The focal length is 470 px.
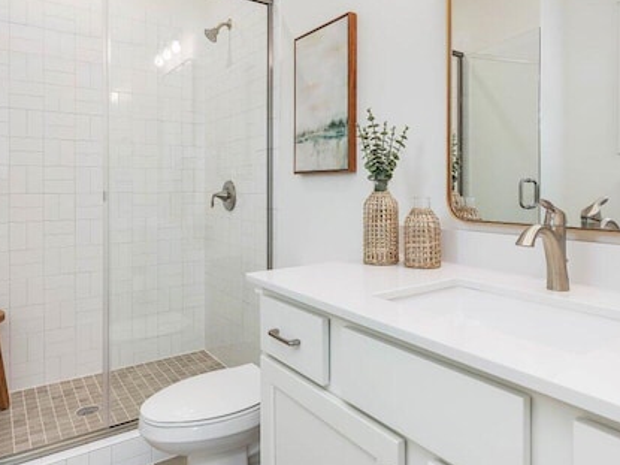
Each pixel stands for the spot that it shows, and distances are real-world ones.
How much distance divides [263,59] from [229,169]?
0.58 metres

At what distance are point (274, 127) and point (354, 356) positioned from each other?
1.54m

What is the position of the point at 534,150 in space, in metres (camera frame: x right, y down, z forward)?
(0.57, -0.21, 1.15)

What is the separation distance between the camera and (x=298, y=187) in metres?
2.10

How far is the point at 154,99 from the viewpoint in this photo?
2.29 m

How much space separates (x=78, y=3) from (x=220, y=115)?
0.99 meters

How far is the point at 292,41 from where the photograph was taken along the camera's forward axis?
2.07 meters

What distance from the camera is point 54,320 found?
2553 millimetres

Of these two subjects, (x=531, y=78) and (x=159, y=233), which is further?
(x=159, y=233)

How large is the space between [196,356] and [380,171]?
1509 millimetres

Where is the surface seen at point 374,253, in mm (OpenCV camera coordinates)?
(197, 59, 1426)

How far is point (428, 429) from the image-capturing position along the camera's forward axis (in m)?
0.78

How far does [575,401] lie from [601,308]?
426 millimetres

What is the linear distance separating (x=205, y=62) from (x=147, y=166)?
620 millimetres

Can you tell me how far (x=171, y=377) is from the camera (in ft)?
7.57

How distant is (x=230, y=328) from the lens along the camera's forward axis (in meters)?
2.45

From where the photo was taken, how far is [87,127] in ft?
8.18

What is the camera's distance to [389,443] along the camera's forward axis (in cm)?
86

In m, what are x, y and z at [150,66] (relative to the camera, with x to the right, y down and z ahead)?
(-0.79, -0.83, 2.29)

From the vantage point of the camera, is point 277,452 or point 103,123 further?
point 103,123

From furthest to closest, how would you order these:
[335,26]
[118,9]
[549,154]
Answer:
[118,9]
[335,26]
[549,154]

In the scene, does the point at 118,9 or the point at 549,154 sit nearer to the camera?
the point at 549,154

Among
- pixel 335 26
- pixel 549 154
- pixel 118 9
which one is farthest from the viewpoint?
pixel 118 9
